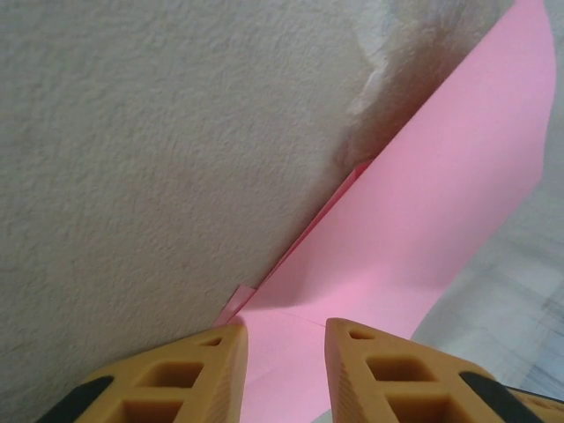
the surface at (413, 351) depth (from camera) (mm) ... 71
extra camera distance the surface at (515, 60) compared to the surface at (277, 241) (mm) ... 28
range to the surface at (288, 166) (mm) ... 79
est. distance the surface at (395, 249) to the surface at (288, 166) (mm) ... 63
